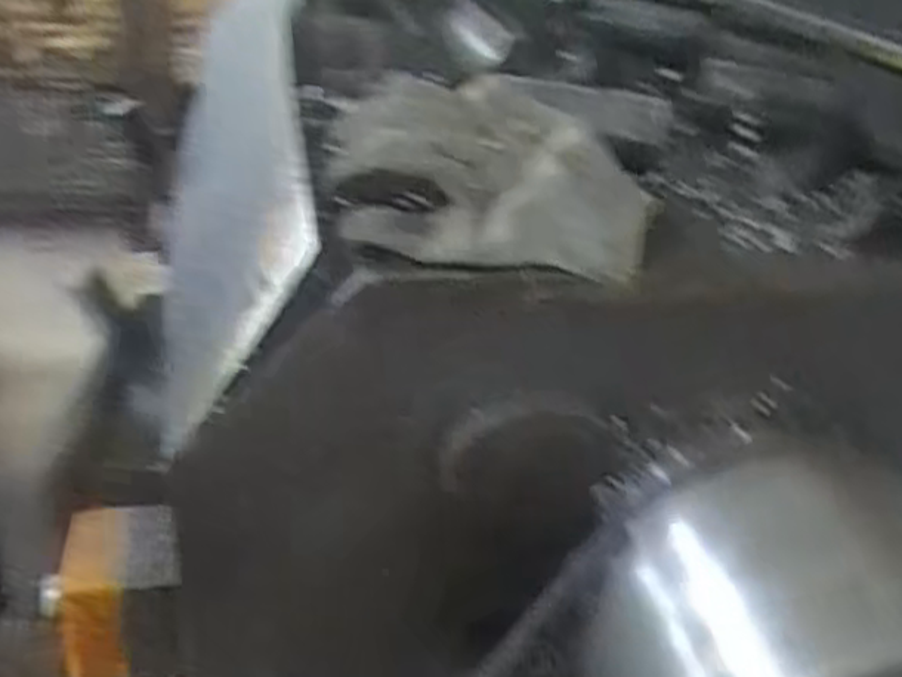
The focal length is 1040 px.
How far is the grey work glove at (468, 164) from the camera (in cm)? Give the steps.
Edge pixels: (322, 172), (653, 199)
Real span: about 16.9 cm
Apparent span = sqrt((653 - 322)^2 + (199 - 172)^2) = 332 px
Distance from the camera = focal length * real span / apparent span = 1040 * 16.9 / 332 = 52.9 cm
